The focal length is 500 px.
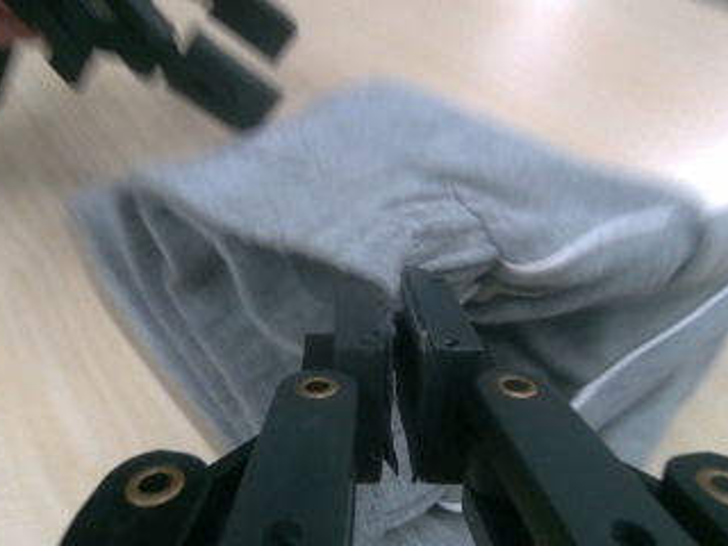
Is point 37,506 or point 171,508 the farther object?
point 37,506

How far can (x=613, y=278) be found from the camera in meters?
0.177

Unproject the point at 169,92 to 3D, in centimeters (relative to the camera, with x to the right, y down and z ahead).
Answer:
(-11.7, -10.8, 29.0)

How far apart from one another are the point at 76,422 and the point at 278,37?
19.0 cm

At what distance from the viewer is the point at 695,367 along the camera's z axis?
0.195 m

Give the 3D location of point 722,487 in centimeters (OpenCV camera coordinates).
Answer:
(4.0, 2.4, 5.7)

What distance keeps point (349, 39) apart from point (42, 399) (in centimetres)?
28.6

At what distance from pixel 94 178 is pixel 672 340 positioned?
0.262 metres

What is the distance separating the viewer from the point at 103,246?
0.213 m

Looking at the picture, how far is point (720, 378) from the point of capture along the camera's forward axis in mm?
202

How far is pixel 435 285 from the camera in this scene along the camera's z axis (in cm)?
10.3

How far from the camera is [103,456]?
0.535 ft

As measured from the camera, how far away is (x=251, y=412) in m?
0.171

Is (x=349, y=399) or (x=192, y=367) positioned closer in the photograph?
(x=349, y=399)

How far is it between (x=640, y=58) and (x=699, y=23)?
3.40 inches

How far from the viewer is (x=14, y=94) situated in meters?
0.278

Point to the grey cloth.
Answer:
[406,192]

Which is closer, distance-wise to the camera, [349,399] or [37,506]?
[349,399]
